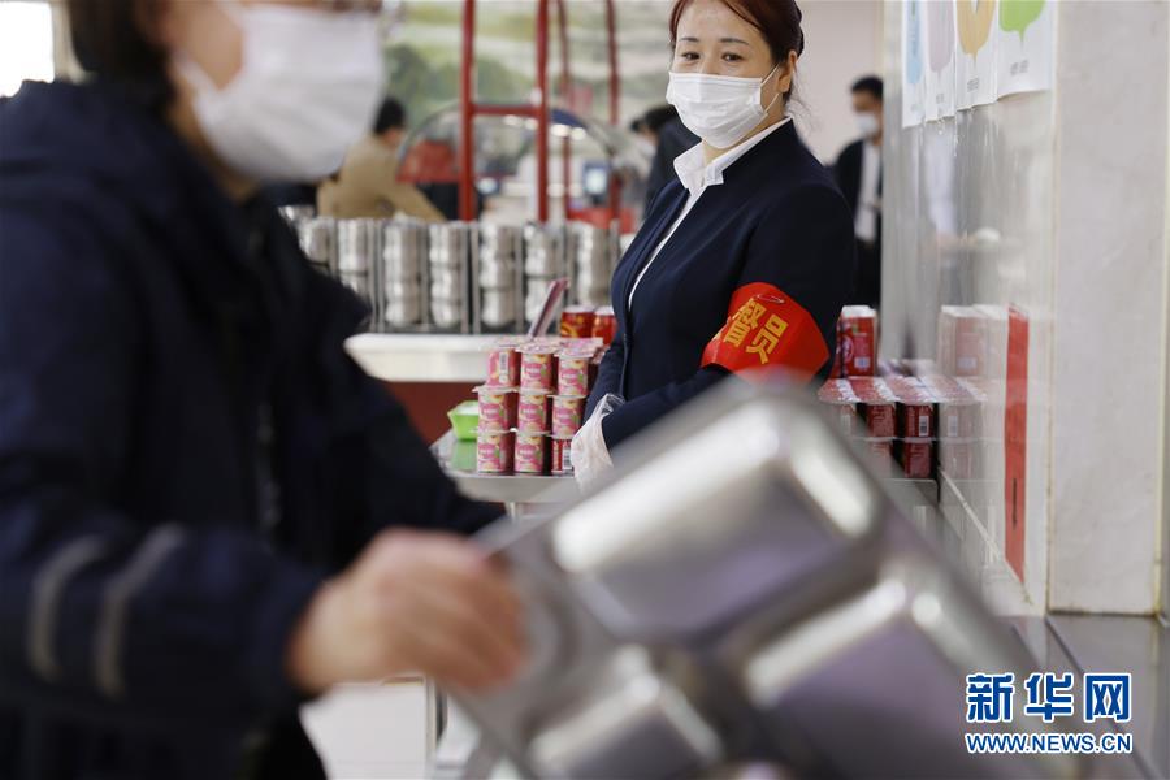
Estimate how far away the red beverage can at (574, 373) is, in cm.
308.6
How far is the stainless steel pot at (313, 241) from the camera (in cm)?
486.3
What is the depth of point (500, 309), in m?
4.758
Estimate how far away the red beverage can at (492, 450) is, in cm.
308.8
